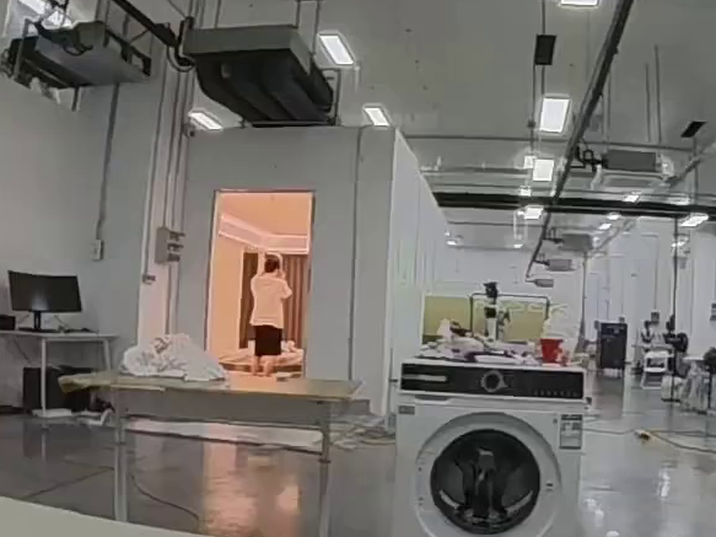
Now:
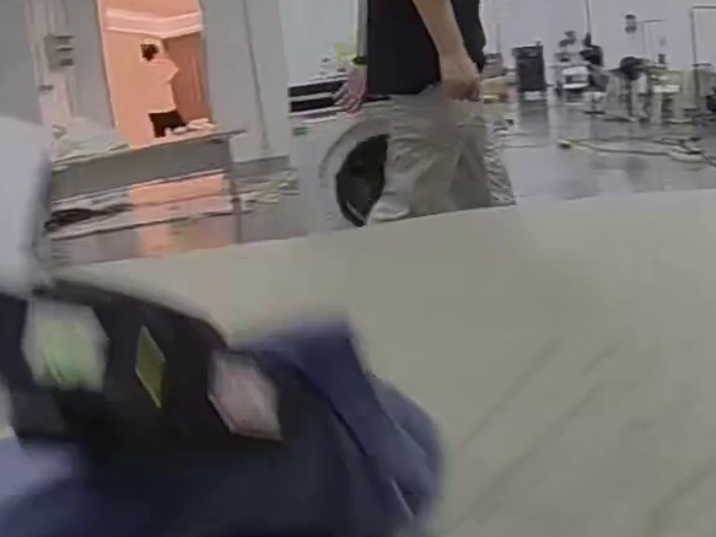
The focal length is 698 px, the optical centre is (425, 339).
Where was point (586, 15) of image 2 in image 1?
[673, 298]
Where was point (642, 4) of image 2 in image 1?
out of view
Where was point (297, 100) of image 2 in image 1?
[410, 378]
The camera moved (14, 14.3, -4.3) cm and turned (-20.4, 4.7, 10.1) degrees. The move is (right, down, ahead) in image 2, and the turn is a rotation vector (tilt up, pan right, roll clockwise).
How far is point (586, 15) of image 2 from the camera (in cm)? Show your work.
Match in image 1: (673, 298)
Lens distortion: too large to triangulate
Depth ≈ 781.1 cm
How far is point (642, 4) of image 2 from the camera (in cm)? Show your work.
Match in image 1: out of view, so can't triangulate
Depth ≈ 768.5 cm
